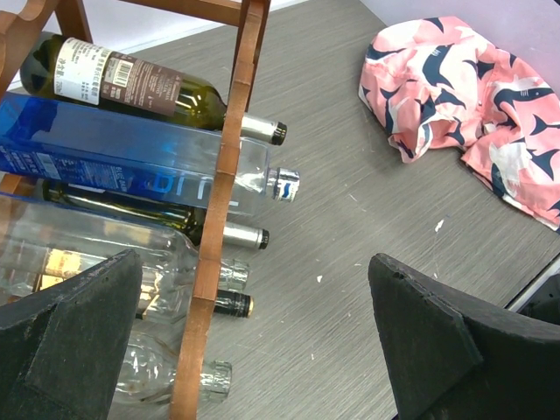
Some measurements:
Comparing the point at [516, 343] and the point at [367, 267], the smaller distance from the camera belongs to the point at [516, 343].
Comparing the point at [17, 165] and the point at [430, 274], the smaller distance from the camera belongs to the point at [17, 165].
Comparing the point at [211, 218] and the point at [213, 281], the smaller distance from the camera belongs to the point at [213, 281].
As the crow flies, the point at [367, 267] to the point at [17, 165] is 17.9 inches.
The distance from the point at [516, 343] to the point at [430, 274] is 21.8 inches.
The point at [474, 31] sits 28.5 inches from the camera.
